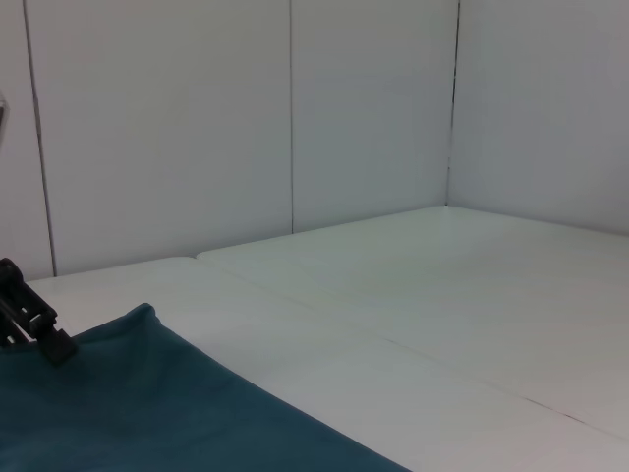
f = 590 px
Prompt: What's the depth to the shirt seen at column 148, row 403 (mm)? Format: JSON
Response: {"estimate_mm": 455}

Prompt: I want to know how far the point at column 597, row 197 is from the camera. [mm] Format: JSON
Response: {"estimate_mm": 994}

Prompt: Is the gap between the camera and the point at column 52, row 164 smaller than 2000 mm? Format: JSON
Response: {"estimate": true}

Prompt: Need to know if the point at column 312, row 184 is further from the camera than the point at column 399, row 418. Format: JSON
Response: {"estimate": true}

